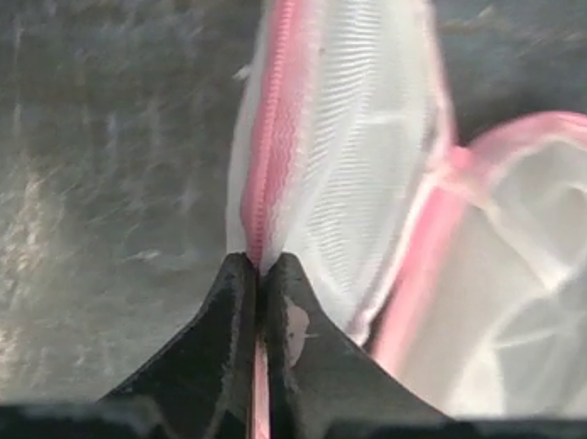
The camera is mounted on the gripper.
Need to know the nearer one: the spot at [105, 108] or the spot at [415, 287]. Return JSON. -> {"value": "spot at [105, 108]"}
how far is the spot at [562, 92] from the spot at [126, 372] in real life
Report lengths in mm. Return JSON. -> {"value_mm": 213}
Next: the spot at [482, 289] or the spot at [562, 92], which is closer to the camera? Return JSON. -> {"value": "spot at [482, 289]"}
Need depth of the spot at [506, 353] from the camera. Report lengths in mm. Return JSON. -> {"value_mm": 280}
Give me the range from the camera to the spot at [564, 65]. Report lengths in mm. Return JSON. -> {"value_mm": 309}
